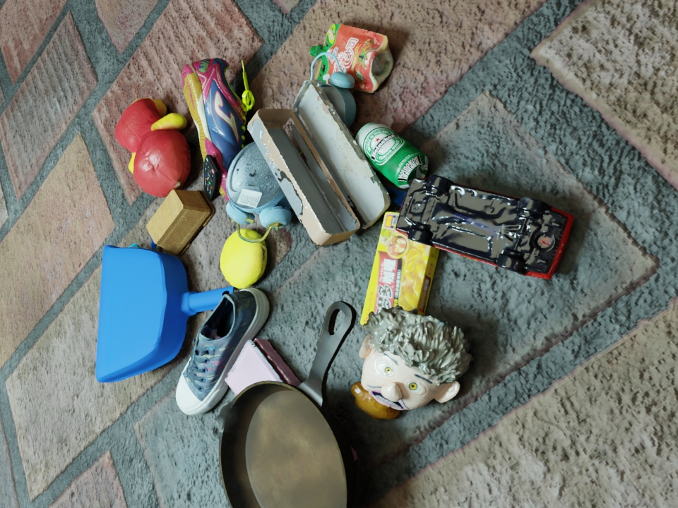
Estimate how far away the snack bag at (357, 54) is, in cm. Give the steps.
Edge pixels: (311, 46), (392, 68)
Physical size across the view ≈ 12.2 cm
Size in pixels = √((392 − 311)² + (68 − 46)²) = 84 px
Focal length ≈ 650 px
Depth = focal length × physical size / size in pixels = 650 × 12.2 / 84 = 94.4 cm
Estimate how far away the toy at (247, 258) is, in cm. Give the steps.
Edge pixels: (243, 228), (243, 289)
Physical size across the view ≈ 9.5 cm
Size in pixels = 289 − 228 = 61 px
Depth = focal length × physical size / size in pixels = 650 × 9.5 / 61 = 101.2 cm
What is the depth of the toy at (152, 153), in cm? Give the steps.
Edge pixels: (152, 98), (152, 196)
Physical size across the view ≈ 17.7 cm
Size in pixels = 196 − 98 = 98 px
Depth = focal length × physical size / size in pixels = 650 × 17.7 / 98 = 117.4 cm
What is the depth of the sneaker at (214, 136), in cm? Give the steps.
Edge pixels: (198, 61), (227, 196)
Physical size across the view ≈ 22.3 cm
Size in pixels = √((227 − 198)² + (196 − 61)²) = 138 px
Depth = focal length × physical size / size in pixels = 650 × 22.3 / 138 = 105.0 cm
